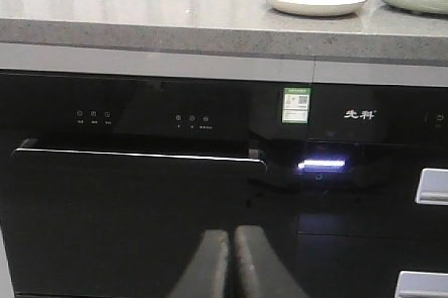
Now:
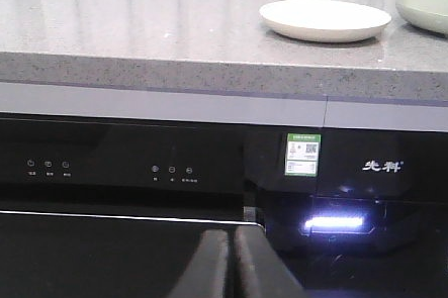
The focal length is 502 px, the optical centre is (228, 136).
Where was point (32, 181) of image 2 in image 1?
[80, 129]
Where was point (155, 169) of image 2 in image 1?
[178, 118]
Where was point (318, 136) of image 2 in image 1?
[308, 90]
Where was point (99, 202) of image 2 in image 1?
[133, 146]
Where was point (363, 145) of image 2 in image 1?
[344, 97]
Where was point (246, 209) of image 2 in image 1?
[251, 151]
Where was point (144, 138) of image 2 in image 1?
[170, 92]
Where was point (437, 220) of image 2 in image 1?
[404, 159]
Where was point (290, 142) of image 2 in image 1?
[286, 95]
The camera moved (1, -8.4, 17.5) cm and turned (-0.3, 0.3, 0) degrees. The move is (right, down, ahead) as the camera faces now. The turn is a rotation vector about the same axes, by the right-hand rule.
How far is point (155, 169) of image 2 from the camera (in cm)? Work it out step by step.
Same point in image 1: (178, 118)
Lens distortion: small
With the camera's turn undone = (178, 118) rotated by (0.3, -0.3, 0) degrees = (175, 115)
Parallax in y = 115 − 169 = -54 px
Pixels from centre = 115 − 136 = -21 px
Depth = (focal length × move down − pixels from centre × move ahead) / parallax = (502 × (-8.4) − (-21) × 17.5) / (-54) = (-4216.8 − (-367.5)) / (-54) = -3849.3 / (-54) = 71.3 cm
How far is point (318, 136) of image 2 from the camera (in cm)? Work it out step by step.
Same point in image 1: (308, 90)
Lens distortion: small
With the camera's turn undone = (308, 90) rotated by (0.3, -0.3, 0) degrees = (305, 87)
Parallax in y = 87 − 136 = -49 px
Pixels from centre = 87 − 136 = -49 px
Depth = (focal length × move down − pixels from centre × move ahead) / parallax = (502 × (-8.4) − (-49) × 17.5) / (-49) = (-4216.8 − (-857.5)) / (-49) = -3359.3 / (-49) = 68.6 cm
